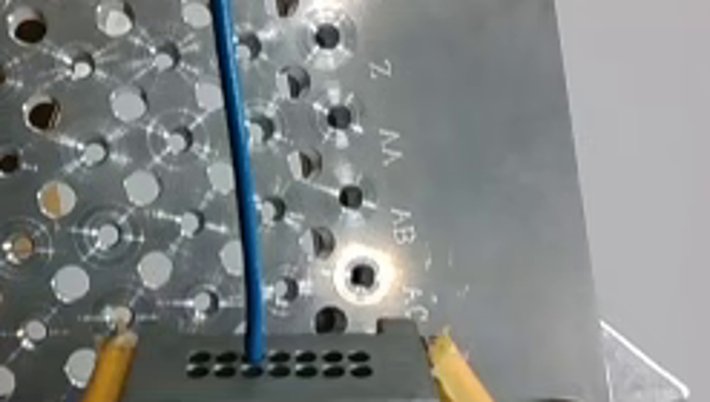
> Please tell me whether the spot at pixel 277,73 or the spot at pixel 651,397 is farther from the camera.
Farther: the spot at pixel 651,397
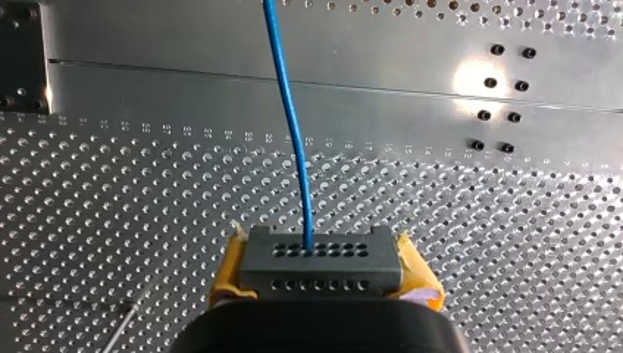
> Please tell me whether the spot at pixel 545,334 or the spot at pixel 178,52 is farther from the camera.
Farther: the spot at pixel 545,334
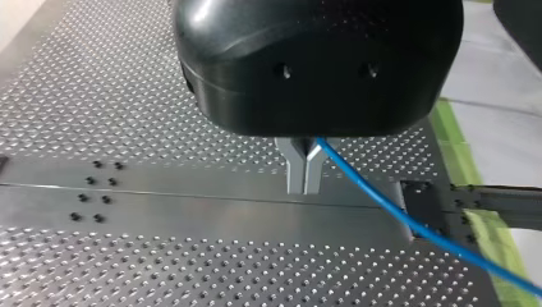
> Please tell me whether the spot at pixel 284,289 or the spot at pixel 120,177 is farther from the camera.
Farther: the spot at pixel 120,177
